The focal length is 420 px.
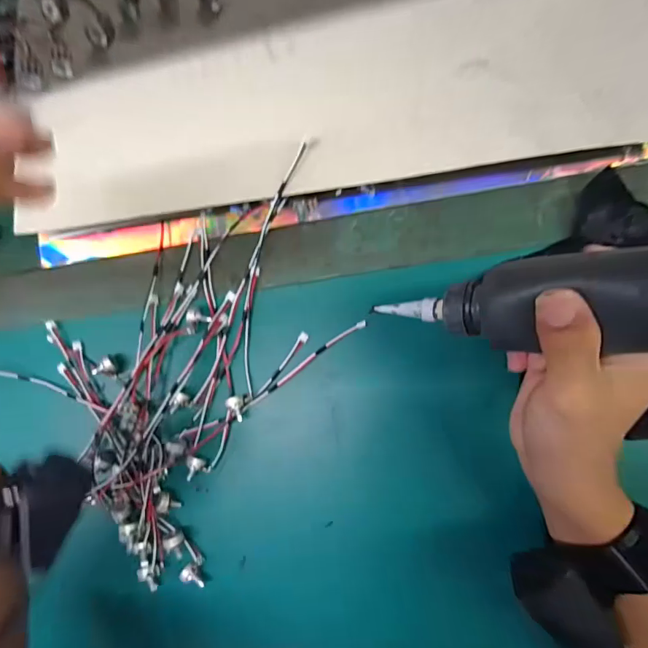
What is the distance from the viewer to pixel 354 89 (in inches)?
13.11

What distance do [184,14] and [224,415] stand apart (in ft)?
1.045

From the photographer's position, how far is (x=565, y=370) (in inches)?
8.19

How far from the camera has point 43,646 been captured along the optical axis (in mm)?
276

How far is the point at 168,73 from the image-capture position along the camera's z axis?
345 mm

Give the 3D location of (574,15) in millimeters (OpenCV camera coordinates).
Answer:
(164, -202, 321)

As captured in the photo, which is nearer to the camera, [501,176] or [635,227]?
[635,227]

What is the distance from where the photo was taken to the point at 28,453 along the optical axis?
0.376 m

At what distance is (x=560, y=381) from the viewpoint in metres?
0.211

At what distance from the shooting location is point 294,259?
35.3cm

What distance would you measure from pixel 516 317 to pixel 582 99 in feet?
0.590

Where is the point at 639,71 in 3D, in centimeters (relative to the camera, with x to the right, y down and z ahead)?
(19.9, -15.8, 30.7)

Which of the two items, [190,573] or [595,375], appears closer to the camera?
[595,375]

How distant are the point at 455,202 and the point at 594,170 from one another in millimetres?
95

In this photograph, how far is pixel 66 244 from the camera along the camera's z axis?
14.91 inches

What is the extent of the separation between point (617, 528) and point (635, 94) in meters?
0.267

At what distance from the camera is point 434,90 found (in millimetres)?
323

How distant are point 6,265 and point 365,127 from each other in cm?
34.1

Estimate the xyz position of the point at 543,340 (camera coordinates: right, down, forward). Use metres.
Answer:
(0.103, 0.009, 0.210)

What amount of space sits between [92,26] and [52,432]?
0.356m

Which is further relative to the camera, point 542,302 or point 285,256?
point 285,256
